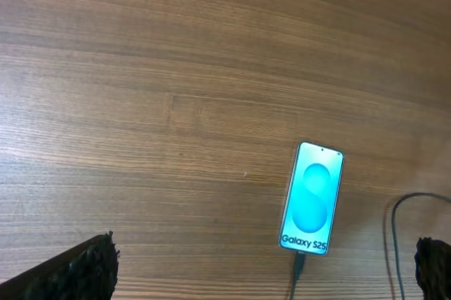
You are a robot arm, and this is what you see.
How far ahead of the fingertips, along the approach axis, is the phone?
12.0 in
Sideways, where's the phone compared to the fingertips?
2.3 in to the right
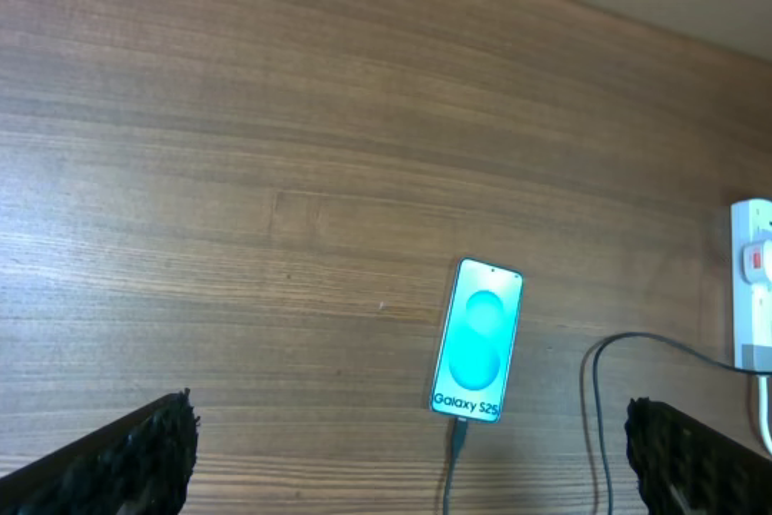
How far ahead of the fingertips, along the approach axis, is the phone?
12.2 in
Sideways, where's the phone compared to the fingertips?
2.4 in to the right
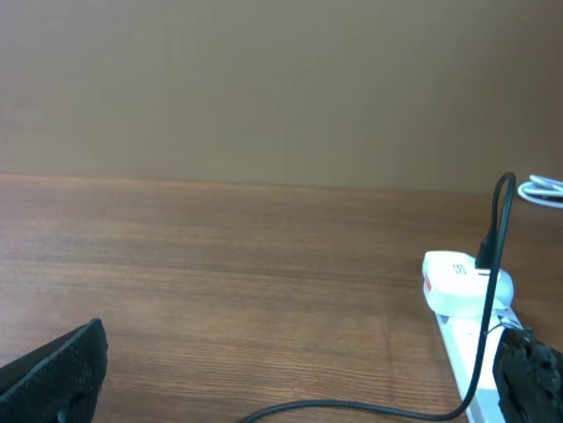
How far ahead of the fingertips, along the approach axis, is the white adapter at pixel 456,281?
8.1 in
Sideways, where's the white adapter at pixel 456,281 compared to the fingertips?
5.0 in to the right
